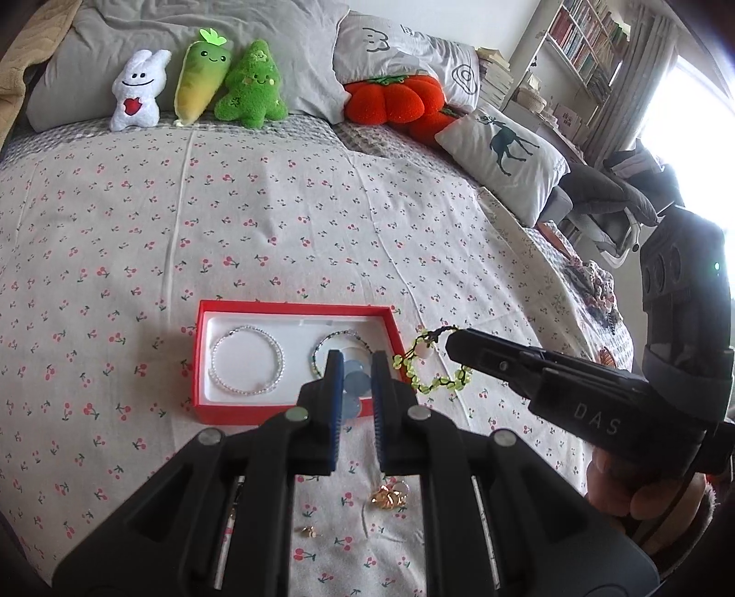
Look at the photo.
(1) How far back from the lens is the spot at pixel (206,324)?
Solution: approximately 0.213 m
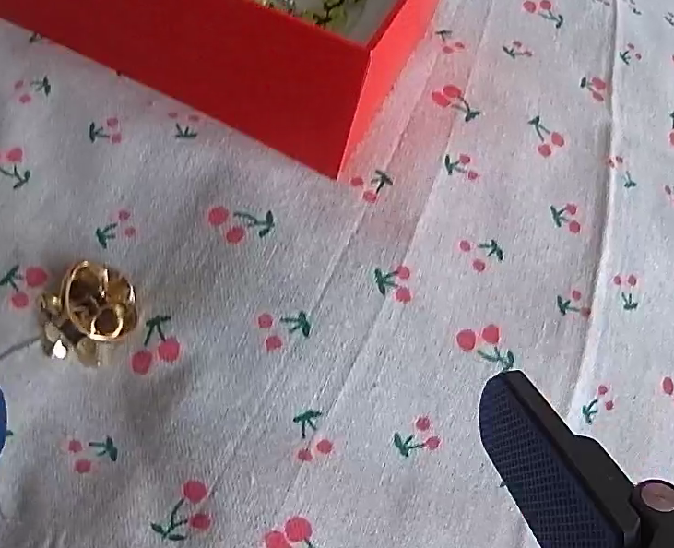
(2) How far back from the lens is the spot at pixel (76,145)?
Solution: approximately 0.162 m
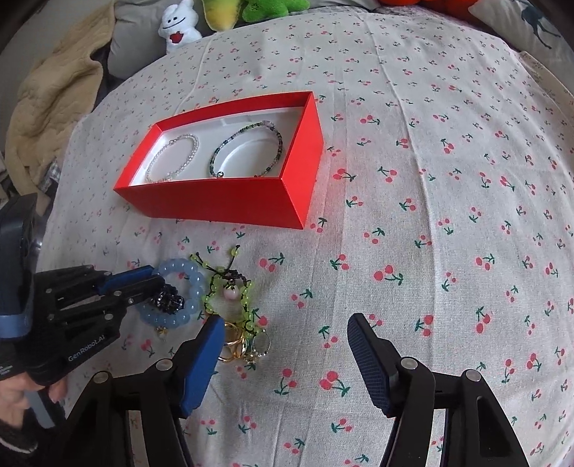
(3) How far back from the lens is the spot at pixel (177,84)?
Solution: approximately 0.338 m
